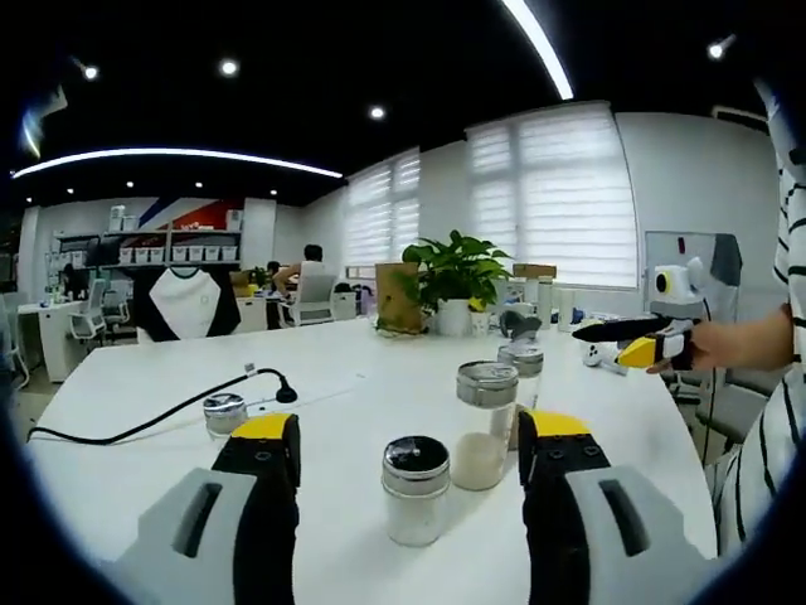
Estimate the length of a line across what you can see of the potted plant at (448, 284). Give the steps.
Real size ≈ 29.4 cm
Endpoints: (418, 296), (501, 264)
Size in pixels = √((501 − 418)² + (296 − 264)²) = 89 px
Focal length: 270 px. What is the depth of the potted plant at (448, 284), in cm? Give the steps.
Depth = focal length × real size ÷ size in pixels = 270 × 29.4 ÷ 89 = 89.2 cm
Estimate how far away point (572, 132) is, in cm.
182.0
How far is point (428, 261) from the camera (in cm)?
86.3
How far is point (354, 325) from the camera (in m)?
1.070
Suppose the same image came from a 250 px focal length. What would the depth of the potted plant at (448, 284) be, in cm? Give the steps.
Depth = focal length × real size ÷ size in pixels = 250 × 29.4 ÷ 89 = 82.6 cm
